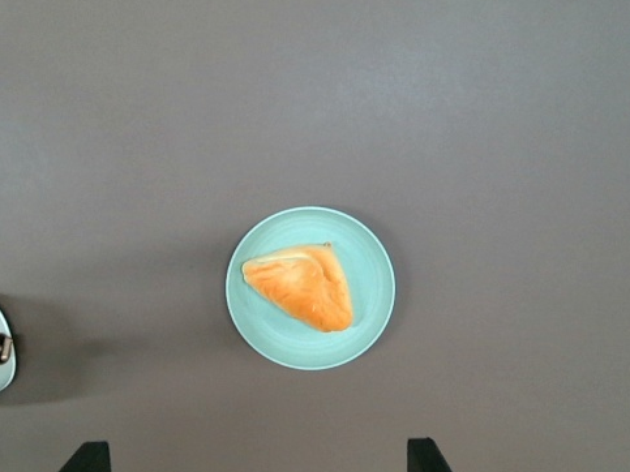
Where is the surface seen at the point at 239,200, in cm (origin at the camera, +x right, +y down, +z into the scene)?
(-9.0, -4.2, 59.9)

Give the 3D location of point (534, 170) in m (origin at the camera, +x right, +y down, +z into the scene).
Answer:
(0.252, -0.075, 0.592)

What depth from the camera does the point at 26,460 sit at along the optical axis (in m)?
0.657

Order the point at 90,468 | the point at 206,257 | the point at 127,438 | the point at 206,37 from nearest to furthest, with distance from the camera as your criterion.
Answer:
1. the point at 90,468
2. the point at 206,37
3. the point at 206,257
4. the point at 127,438

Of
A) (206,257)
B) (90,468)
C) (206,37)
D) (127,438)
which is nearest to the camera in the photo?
(90,468)

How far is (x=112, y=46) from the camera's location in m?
0.573

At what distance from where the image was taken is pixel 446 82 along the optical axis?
0.578m

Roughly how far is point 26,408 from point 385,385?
479 millimetres

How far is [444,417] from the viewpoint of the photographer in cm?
64.2

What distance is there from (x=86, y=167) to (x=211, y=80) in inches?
7.21

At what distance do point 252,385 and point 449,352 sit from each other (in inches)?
9.96

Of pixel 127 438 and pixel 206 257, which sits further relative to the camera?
pixel 127 438

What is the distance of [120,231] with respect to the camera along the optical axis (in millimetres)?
606

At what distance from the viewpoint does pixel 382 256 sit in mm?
595

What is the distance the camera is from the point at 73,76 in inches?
22.77

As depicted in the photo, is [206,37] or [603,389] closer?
[206,37]

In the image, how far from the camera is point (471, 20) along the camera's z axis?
567 mm

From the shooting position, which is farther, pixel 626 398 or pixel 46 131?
pixel 626 398

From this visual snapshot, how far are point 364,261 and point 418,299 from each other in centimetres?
8.4

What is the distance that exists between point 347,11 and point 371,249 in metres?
0.267

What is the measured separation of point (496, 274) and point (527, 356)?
0.115m

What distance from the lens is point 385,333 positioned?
24.55 inches

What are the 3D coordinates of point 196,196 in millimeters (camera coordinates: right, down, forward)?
(-142, -47, 599)
